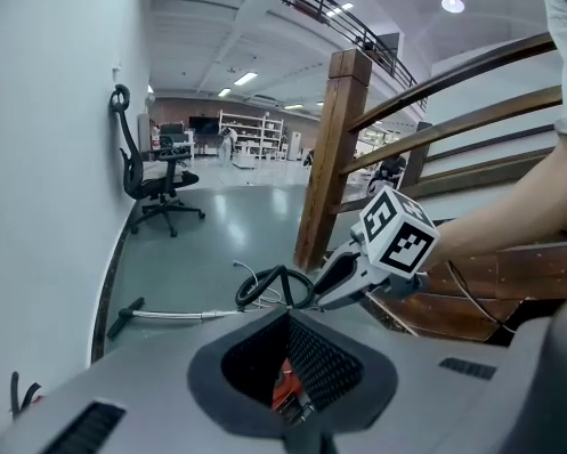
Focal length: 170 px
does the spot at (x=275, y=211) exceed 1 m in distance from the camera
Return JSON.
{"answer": true}
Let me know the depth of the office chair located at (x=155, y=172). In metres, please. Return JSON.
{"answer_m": 1.09}
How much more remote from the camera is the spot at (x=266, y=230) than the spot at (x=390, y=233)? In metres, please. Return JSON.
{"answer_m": 1.45}
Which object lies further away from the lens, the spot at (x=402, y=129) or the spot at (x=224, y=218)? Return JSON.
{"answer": "spot at (x=402, y=129)"}
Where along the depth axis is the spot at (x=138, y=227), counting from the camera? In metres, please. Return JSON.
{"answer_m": 1.32}
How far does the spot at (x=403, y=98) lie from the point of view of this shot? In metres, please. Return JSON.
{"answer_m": 0.50}
